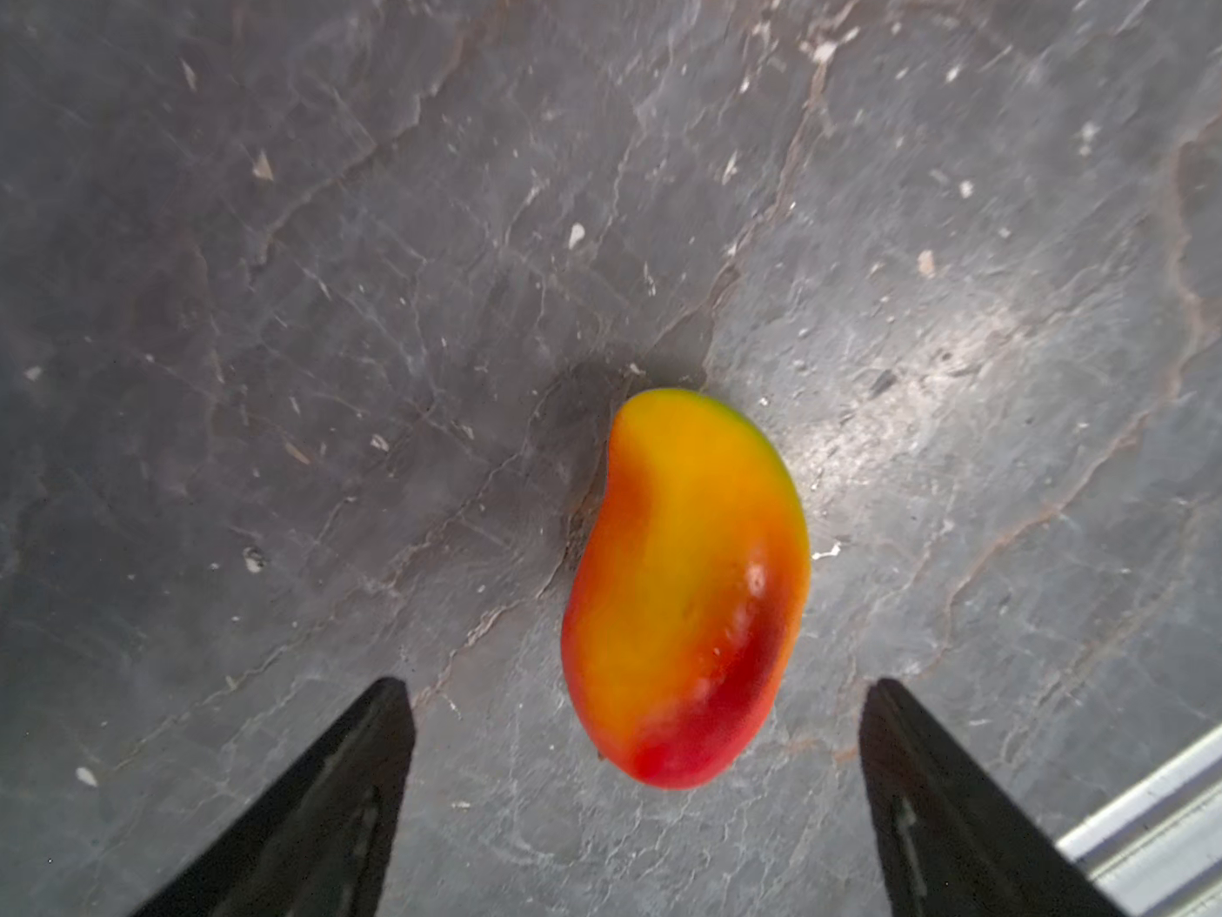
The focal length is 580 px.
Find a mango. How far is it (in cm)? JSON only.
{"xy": [687, 599], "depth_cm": 11.5}
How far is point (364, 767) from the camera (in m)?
0.081
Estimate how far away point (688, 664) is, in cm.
11.6
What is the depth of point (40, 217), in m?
0.139
